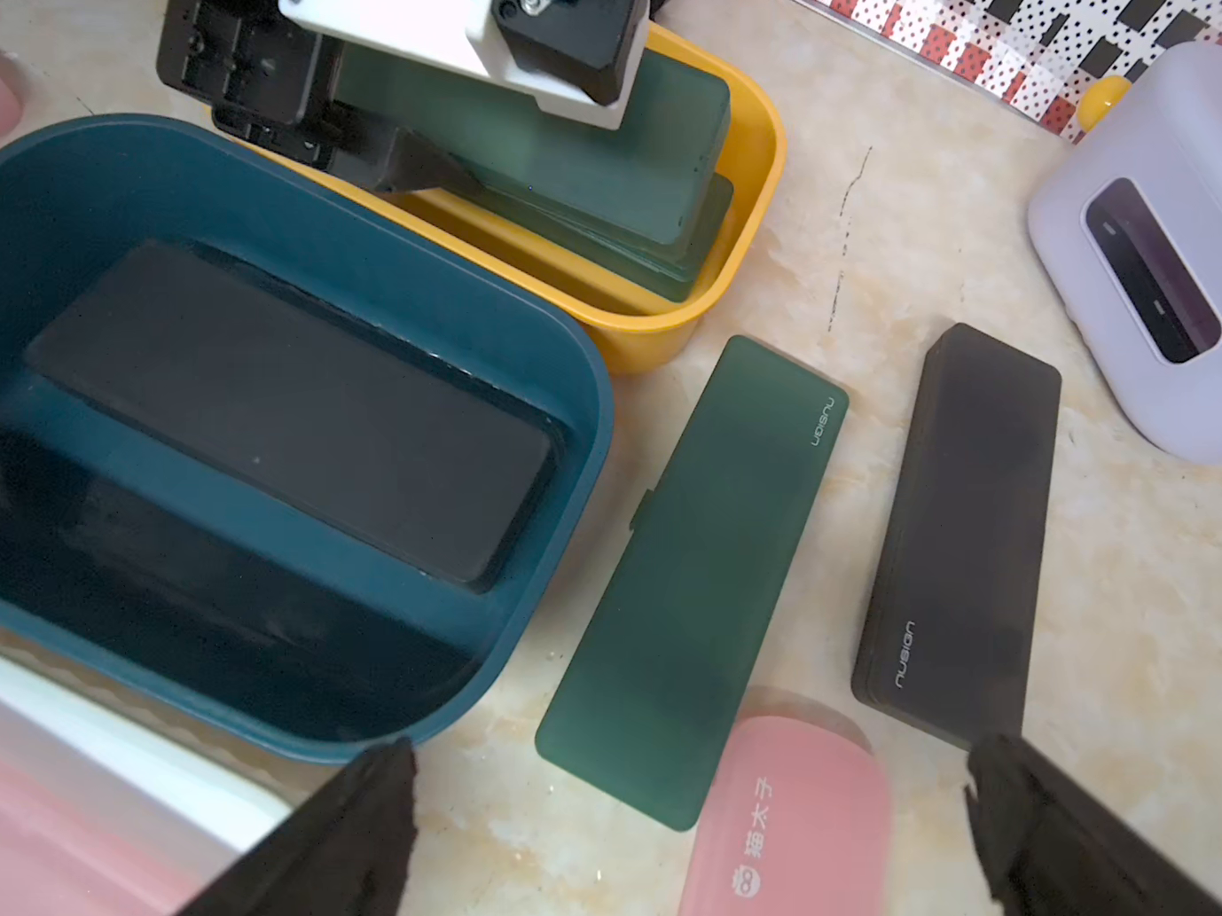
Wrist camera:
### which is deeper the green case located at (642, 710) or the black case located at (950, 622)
the black case

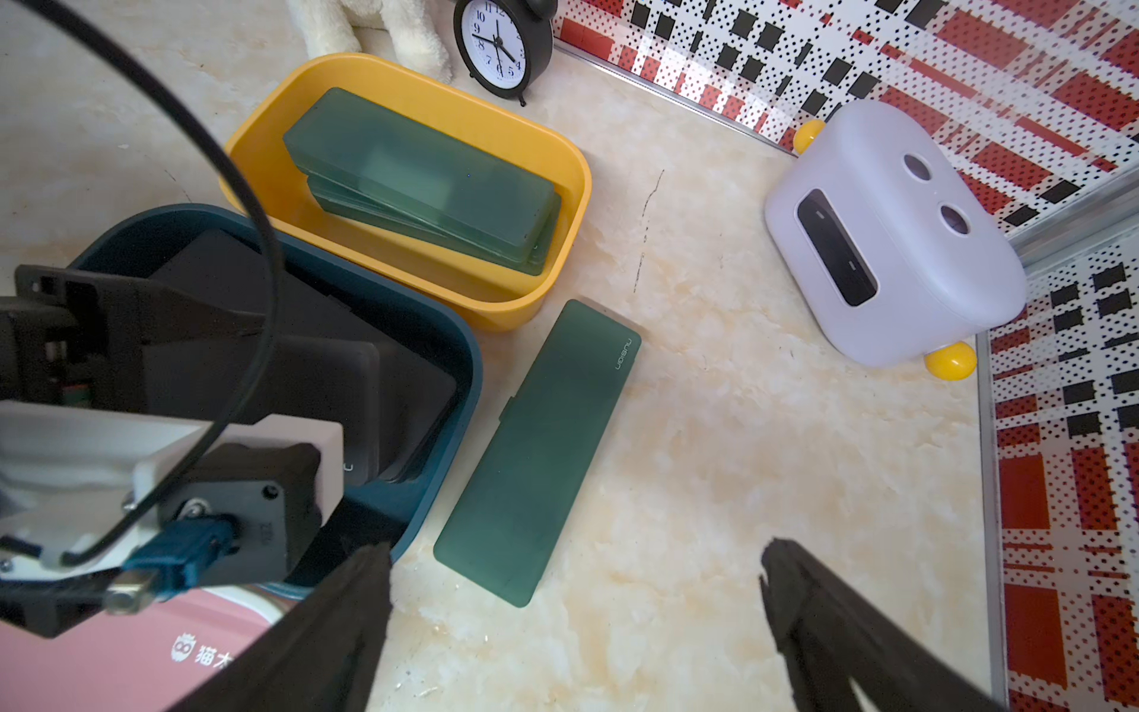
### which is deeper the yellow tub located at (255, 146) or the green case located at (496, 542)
the yellow tub

